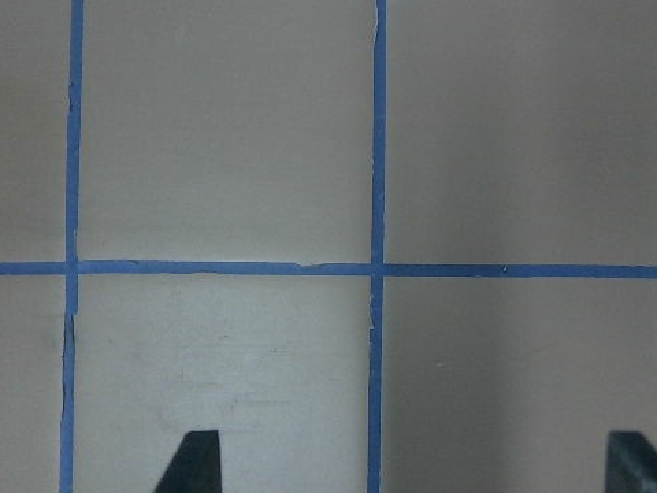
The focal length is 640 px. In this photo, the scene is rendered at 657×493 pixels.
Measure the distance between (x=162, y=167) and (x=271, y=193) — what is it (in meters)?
0.086

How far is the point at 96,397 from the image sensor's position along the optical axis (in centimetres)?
51.8

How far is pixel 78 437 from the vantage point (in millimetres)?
521

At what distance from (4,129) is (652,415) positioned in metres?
0.554

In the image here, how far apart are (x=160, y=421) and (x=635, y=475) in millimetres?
445

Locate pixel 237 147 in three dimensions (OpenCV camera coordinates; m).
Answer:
(-0.070, -0.077, 0.497)

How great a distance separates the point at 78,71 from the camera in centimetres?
49.6

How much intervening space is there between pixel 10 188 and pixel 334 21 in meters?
0.280

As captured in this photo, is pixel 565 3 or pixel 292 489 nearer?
pixel 565 3

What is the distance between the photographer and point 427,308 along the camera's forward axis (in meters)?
0.502

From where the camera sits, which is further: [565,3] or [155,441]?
[155,441]

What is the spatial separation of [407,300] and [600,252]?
157 millimetres

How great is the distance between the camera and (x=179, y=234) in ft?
1.656

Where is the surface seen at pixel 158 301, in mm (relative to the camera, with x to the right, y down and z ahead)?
(-132, 43, 509)

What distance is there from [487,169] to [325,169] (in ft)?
0.415

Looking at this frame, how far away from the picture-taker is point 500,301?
499 mm

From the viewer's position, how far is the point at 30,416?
1.710 ft

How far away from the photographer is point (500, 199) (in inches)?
19.39

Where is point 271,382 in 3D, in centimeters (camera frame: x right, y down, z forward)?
(-4.4, 10.6, 51.1)

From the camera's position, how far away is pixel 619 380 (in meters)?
0.503
